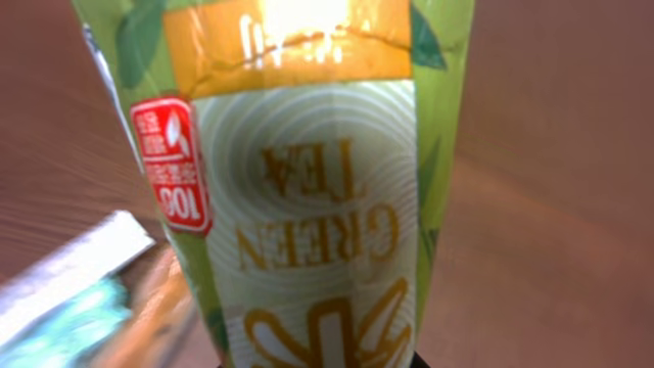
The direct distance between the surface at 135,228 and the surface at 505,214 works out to 18.6 in.
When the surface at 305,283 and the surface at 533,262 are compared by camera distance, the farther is the surface at 533,262.
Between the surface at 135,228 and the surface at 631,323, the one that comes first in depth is the surface at 135,228.
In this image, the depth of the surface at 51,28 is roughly 19.1 in.
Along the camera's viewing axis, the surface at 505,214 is 18.3 in out.
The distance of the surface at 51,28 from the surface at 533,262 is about 30.0 in.
